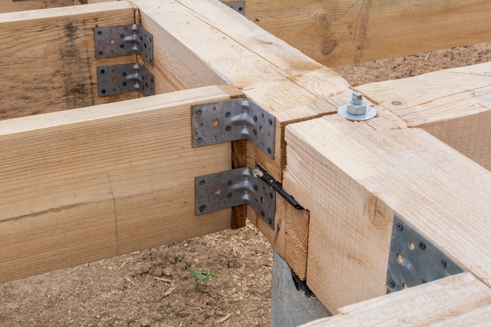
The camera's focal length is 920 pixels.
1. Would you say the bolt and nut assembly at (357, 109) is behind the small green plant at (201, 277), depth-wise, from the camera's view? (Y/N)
N
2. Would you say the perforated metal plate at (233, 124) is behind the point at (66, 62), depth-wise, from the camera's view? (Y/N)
N
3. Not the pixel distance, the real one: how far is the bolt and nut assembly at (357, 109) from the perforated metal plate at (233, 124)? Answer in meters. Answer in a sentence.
The real-world distance between the bolt and nut assembly at (357, 109) and the perforated metal plate at (233, 124) is approximately 0.200 meters.
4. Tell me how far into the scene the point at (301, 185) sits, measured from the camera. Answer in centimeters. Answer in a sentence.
The point at (301, 185) lies at roughly 121.9 centimeters from the camera.
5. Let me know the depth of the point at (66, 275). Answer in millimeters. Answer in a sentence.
The camera sees the point at (66, 275) at a depth of 2248 millimeters.
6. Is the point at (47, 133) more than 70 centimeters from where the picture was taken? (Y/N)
Y
